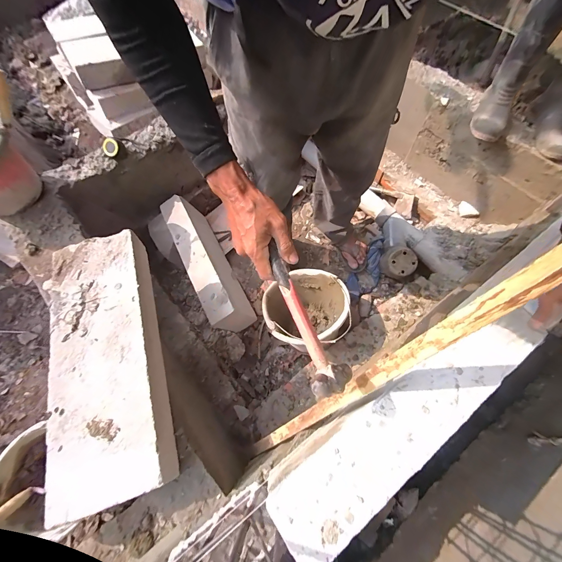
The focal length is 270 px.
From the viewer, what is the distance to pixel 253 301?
107.9cm

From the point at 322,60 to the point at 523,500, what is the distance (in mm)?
1453

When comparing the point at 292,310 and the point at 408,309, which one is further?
the point at 408,309

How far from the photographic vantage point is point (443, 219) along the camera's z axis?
3.655 ft

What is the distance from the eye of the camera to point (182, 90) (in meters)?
0.314

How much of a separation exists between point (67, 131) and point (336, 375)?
1.655 metres

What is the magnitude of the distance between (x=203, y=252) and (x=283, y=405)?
22.40 inches

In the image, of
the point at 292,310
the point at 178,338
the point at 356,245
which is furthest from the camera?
the point at 356,245

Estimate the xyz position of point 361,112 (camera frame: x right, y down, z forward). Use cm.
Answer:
(17.0, -35.8, 57.0)

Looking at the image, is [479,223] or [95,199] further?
[479,223]

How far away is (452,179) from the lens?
1.120m

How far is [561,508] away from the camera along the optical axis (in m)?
0.824

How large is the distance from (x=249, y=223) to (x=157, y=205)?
0.904 meters

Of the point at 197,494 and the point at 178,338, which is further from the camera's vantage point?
the point at 178,338

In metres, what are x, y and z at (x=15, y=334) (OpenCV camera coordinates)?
(-0.920, 0.186, 0.929)

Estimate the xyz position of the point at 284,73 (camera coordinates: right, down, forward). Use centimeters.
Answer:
(0.6, -35.1, 45.3)

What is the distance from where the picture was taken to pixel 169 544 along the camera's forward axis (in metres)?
0.689

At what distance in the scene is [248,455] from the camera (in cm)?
77.8

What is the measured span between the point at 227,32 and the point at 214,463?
0.799 metres

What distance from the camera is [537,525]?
0.838m

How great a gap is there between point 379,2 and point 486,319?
31.8cm

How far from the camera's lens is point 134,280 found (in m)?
0.623

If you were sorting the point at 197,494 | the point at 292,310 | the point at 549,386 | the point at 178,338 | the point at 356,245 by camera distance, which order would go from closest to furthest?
1. the point at 292,310
2. the point at 197,494
3. the point at 178,338
4. the point at 356,245
5. the point at 549,386
